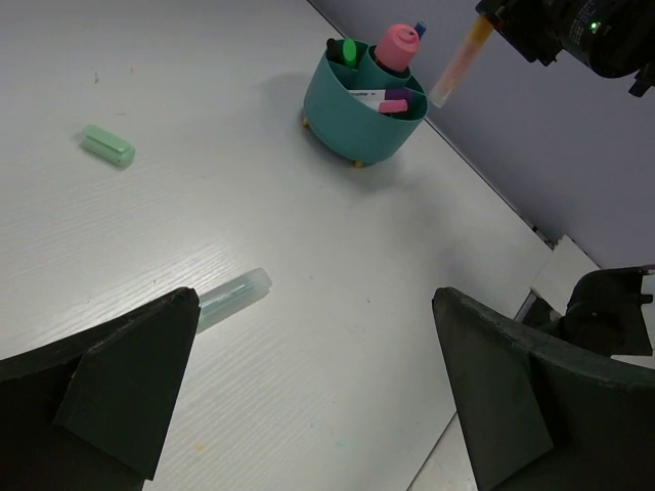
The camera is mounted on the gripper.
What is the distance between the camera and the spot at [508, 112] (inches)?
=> 26.2
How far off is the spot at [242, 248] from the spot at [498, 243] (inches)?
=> 15.4
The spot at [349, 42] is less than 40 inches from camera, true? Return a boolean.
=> True
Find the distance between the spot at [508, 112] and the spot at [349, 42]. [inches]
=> 13.6
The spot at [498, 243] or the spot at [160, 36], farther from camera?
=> spot at [498, 243]
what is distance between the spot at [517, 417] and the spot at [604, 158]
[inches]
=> 26.4
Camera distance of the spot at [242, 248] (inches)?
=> 15.4
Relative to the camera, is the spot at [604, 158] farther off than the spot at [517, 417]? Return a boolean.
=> True
